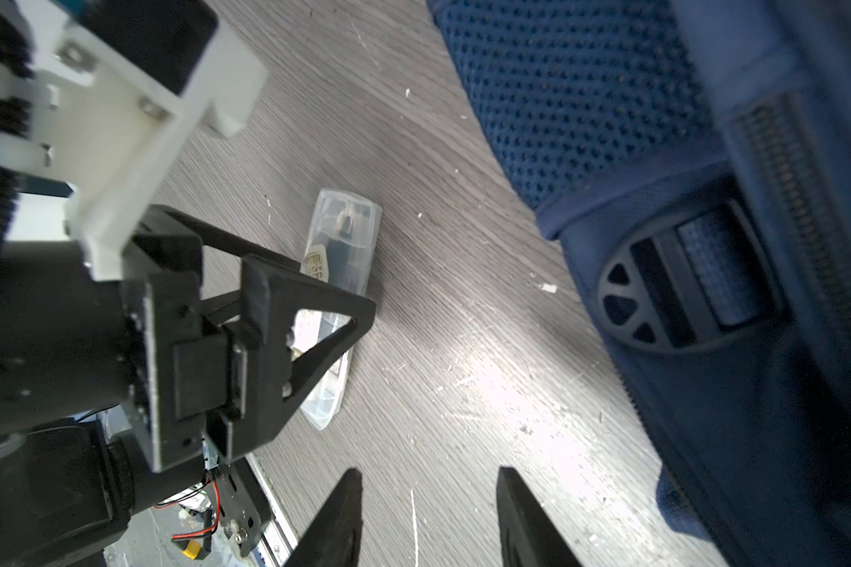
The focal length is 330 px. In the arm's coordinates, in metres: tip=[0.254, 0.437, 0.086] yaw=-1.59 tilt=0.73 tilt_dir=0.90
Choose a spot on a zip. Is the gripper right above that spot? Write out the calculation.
Zip: pixel (796, 203)
Where the gripper would land: (515, 406)
Offset right in the picture ≈ 0.074 m
Offset up in the picture ≈ 0.067 m
Picture right, in the arm's axes = (cos(yaw), sin(yaw)) = (cos(-1.59), sin(-1.59)) = (-0.019, -1.000)
Picture up, in the arm's axes = (-sin(yaw), cos(yaw)) = (1.000, -0.019)
Move = offset right · picture right + offset up · picture up = 0.074 · (-0.019, -1.000) + 0.067 · (1.000, -0.019) = (0.066, -0.075) m
New position = tip + move = (0.254, 0.437) + (0.066, -0.075) = (0.320, 0.362) m
Distance to move = √(0.066² + (-0.075)²) = 0.100 m
Lined up (within 0.02 m)? 0.100 ≥ 0.02, so no
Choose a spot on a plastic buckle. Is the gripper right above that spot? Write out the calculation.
Plastic buckle: pixel (688, 300)
Where the gripper would land: (515, 406)
Offset right in the picture ≈ 0.059 m
Offset up in the picture ≈ 0.050 m
Picture right, in the arm's axes = (cos(yaw), sin(yaw)) = (cos(-1.59), sin(-1.59)) = (-0.019, -1.000)
Picture up, in the arm's axes = (-sin(yaw), cos(yaw)) = (1.000, -0.019)
Move = offset right · picture right + offset up · picture up = 0.059 · (-0.019, -1.000) + 0.050 · (1.000, -0.019) = (0.049, -0.060) m
New position = tip + move = (0.254, 0.437) + (0.049, -0.060) = (0.303, 0.377) m
Distance to move = √(0.049² + (-0.060)²) = 0.077 m
Lined up (within 0.02 m)? 0.077 ≥ 0.02, so no
